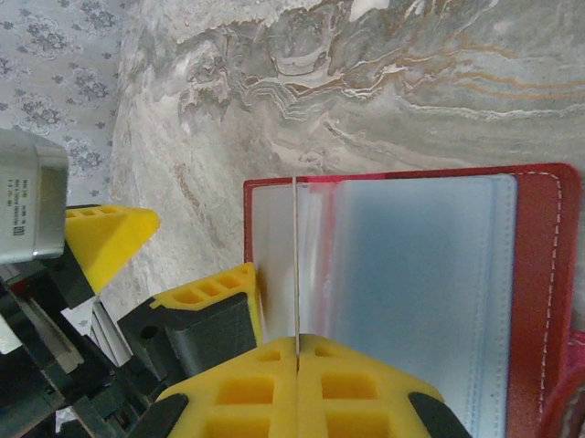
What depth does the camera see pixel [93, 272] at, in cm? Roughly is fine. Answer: 22 cm
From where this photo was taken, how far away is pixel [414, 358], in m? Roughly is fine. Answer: 0.12 m
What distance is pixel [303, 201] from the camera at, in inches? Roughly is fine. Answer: 7 in
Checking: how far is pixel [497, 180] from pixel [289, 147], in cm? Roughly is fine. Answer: 11 cm
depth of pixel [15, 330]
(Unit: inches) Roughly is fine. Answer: 5 in
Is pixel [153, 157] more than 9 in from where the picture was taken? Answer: yes
